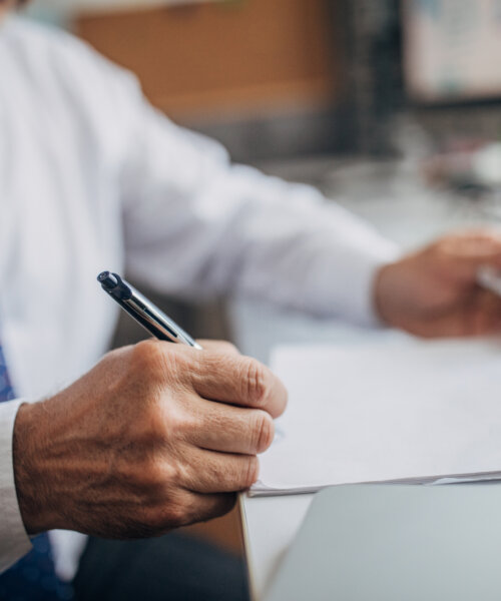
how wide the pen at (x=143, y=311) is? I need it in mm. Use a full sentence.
Measured across, the pen at (x=143, y=311) comes to 12 millimetres.
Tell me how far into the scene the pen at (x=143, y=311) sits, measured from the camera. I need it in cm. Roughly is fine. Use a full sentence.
The camera is separated from the pen at (x=143, y=311) by 44 centimetres.
